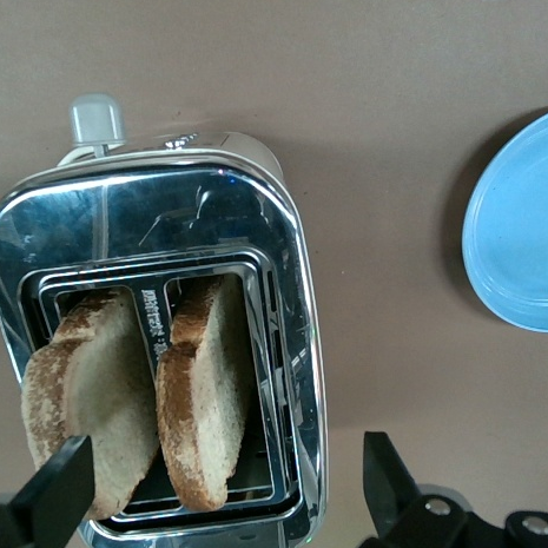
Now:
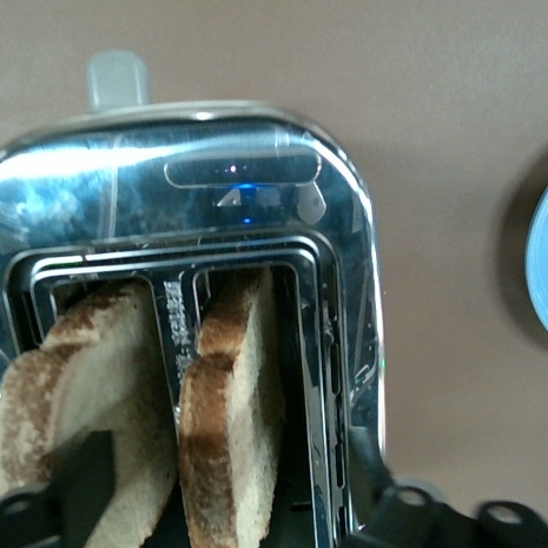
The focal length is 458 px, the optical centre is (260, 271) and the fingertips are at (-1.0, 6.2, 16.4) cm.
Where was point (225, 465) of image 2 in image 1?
[191, 424]
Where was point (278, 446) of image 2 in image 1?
[246, 407]
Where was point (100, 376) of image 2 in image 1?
[97, 362]
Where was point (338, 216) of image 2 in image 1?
[272, 235]
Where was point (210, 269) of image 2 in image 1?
[176, 278]
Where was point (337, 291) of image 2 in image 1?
[275, 291]
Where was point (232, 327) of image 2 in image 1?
[196, 321]
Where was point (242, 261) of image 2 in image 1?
[200, 271]
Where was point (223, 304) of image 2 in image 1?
[190, 301]
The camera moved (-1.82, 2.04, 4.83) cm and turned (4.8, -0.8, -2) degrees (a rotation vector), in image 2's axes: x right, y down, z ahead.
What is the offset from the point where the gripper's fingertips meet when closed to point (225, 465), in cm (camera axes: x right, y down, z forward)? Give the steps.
Same point in image 1: (191, 424)
Lens distortion: small
With the camera's turn undone = (191, 424) rotated by (-4.8, 0.8, 2) degrees = (189, 465)
Parallax in x = 189 - 225 = -36 px
Pixels from centre = 189 - 260 = -71 px
Depth = (focal length * move right - pixels from centre * move ahead) / parallax = (458 * (-1.82) - (-71) * 4.83) / (-36) = (-833.56 - (-342.93)) / (-36) = -490.63 / (-36) = 13.6 cm
Right of the camera = (x - centre x) * depth / focal length = (225 - 260) * 13.6 / 458 = -1.0 cm
Down from the camera = (y - centre y) * depth / focal length = (465 - 271) * 13.6 / 458 = 5.8 cm
From the fingertips = (right, down, depth) - fingertips = (-1.0, 5.8, 13.6) - (-1.0, 6.2, 16.4) = (0.0, -0.4, -2.8) cm
Between the fingers? maybe
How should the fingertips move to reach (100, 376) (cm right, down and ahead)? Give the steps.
Same point in image 1: (97, 362)
Lens distortion: small
With the camera's turn undone = (97, 362) rotated by (-4.8, 0.8, 2) degrees = (97, 396)
Parallax in y = 396 - 376 = 20 px
Pixels from centre = 396 - 271 = 125 px
Depth = (focal length * move down - pixels from centre * move ahead) / parallax = (458 * 2.04 - 125 * 4.83) / 20 = (934.32 - 603.75) / 20 = 330.57 / 20 = 16.5 cm
Right of the camera = (x - centre x) * depth / focal length = (100 - 260) * 16.5 / 458 = -5.8 cm
Down from the camera = (y - centre y) * depth / focal length = (376 - 271) * 16.5 / 458 = 3.8 cm
From the fingertips = (right, down, depth) - fingertips = (-5.8, 3.8, 16.5) - (-1.0, 6.2, 16.4) = (-4.8, -2.4, 0.1) cm
Between the fingers? no
